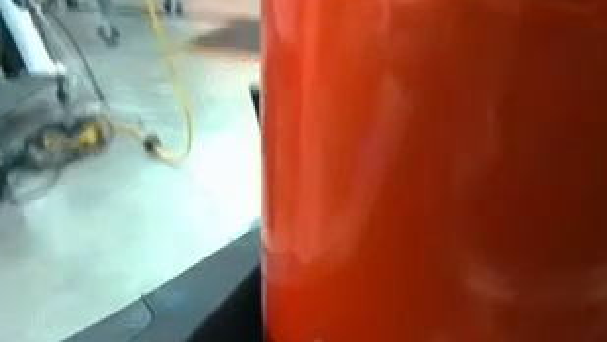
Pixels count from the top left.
**Which is nearest the camera out of the point at (x=234, y=30) and the point at (x=535, y=280)?**
the point at (x=535, y=280)

**Depth reading at the point at (x=138, y=270)? Answer in m.**
about 2.01 metres

**dist the point at (x=85, y=242) to the point at (x=89, y=81)? Answer in m.**
about 1.45 metres

**Could you estimate how far the point at (x=122, y=69) is from the camera? Answer in m.**
about 3.59 metres

**How much distance lies between the point at (x=535, y=280) and the point at (x=6, y=171), point to point? Answer in m.**
about 2.99 metres

**So how far away from us is the point at (x=89, y=81) in this picture? Answer in m.**
about 3.44 metres

